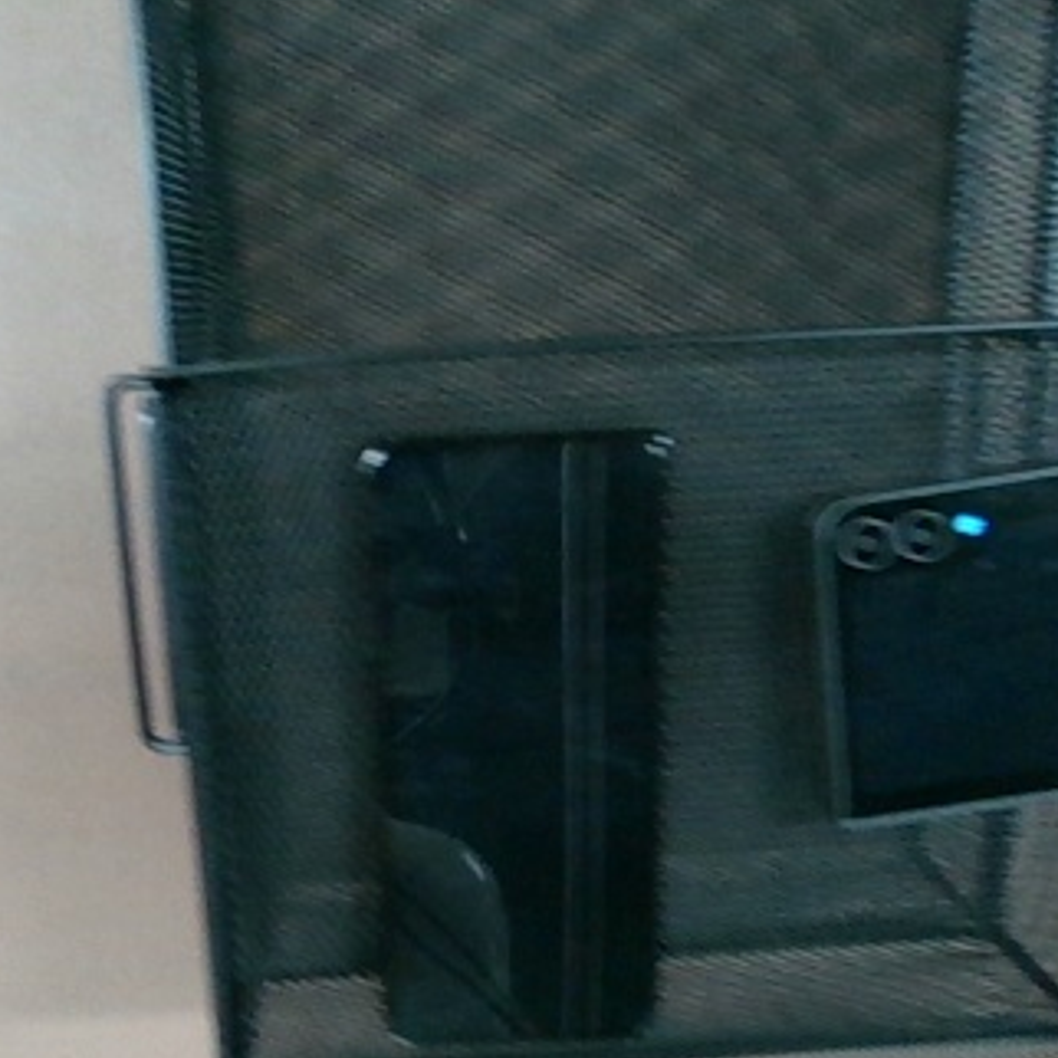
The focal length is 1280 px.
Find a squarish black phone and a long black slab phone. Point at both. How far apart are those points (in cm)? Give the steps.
Squarish black phone: pixel (977, 642), depth ≈ 30.4 cm
Long black slab phone: pixel (524, 734), depth ≈ 31.5 cm
Difference in the image plane ≈ 11.0 cm
Depth difference = 31.5 - 30.4 = 1.1 cm
Distance = √(difference in the image plane² + depth difference²) = √(11.0² + 1.1²) = 11.1 cm
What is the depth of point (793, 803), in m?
0.326
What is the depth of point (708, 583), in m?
0.307
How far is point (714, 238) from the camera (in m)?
0.413
